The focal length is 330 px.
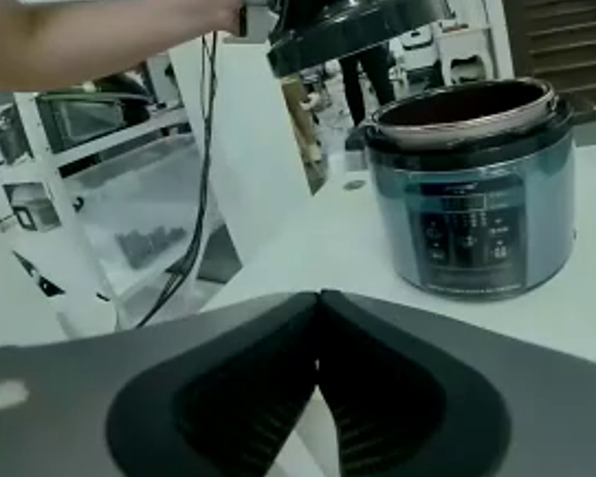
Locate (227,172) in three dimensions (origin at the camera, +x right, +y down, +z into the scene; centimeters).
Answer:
(-22.6, -20.2, 103.9)

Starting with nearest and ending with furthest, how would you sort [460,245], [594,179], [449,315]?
1. [460,245]
2. [449,315]
3. [594,179]

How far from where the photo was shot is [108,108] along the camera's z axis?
86.3cm

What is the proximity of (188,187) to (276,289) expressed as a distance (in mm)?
751

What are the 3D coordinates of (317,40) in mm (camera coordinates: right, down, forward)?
(17, -191, 284)

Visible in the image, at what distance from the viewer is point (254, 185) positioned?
42.04 inches

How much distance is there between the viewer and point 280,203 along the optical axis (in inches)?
45.34

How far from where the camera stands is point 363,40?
269 millimetres

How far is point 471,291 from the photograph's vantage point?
33.4cm

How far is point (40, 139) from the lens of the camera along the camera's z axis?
0.678m

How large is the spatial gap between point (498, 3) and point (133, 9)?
258.2cm

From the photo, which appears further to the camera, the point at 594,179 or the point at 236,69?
the point at 236,69

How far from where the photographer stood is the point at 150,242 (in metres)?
1.089

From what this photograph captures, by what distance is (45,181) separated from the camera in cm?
71.6

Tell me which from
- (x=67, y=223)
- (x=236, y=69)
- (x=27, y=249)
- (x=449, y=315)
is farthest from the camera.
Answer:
(x=27, y=249)

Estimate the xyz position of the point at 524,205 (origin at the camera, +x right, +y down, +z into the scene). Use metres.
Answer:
(0.207, -0.020, 0.269)

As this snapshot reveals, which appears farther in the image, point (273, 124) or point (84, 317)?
point (273, 124)

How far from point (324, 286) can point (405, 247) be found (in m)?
0.173

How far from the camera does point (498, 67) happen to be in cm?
207.2

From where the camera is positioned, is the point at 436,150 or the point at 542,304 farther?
the point at 542,304

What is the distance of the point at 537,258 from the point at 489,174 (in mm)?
115

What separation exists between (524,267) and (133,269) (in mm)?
1041

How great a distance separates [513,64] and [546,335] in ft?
8.073
